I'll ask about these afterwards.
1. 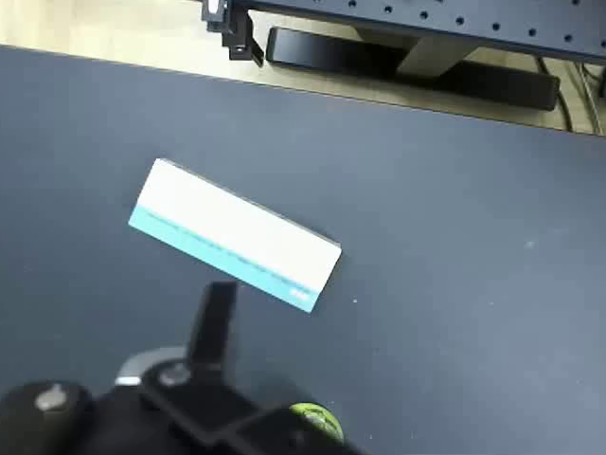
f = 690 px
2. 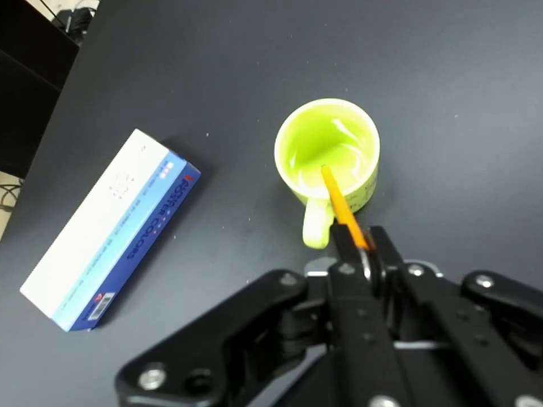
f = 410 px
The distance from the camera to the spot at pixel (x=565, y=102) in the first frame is 176 cm.
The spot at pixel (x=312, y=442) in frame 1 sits 9 cm from the camera.
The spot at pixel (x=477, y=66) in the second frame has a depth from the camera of 42 cm.
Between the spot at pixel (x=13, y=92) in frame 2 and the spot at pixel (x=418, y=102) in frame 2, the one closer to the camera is the spot at pixel (x=418, y=102) in frame 2.
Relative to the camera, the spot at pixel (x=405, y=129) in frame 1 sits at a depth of 72 cm.
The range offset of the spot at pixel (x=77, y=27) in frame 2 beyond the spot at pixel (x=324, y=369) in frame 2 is 139 cm.
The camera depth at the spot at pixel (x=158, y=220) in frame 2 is 43 cm.
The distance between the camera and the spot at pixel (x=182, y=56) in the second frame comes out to 50 cm.
